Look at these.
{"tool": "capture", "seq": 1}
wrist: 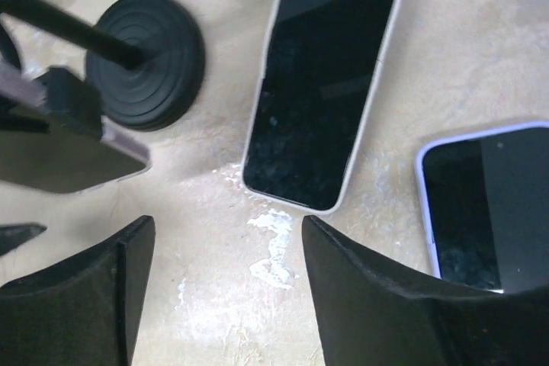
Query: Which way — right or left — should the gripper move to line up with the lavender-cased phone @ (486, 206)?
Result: right
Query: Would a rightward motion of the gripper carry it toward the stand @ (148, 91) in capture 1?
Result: No
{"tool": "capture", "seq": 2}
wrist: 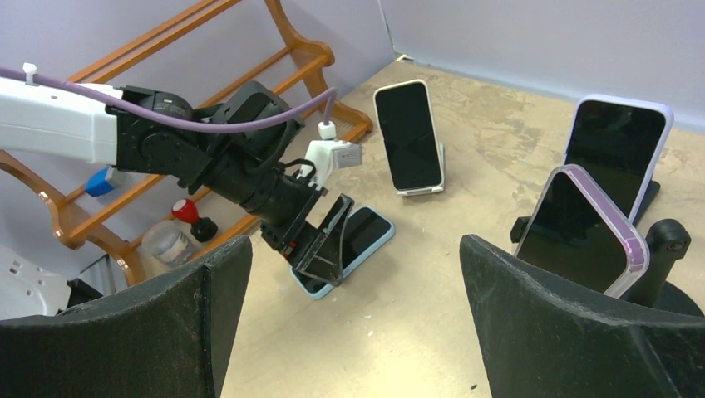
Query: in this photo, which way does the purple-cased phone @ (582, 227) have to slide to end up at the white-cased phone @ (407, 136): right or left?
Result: left
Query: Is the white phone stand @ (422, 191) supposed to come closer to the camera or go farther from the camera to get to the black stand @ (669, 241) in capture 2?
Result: closer
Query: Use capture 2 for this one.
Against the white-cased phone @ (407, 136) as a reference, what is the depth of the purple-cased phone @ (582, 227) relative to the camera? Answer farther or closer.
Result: closer
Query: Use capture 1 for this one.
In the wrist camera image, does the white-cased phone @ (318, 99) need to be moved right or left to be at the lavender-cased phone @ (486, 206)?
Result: right
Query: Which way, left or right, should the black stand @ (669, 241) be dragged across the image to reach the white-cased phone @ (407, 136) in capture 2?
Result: left
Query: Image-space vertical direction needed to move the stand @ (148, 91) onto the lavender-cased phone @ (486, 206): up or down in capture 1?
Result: down
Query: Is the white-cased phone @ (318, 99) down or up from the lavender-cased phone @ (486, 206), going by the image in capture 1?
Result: up
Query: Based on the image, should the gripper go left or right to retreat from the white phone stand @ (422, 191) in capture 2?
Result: left
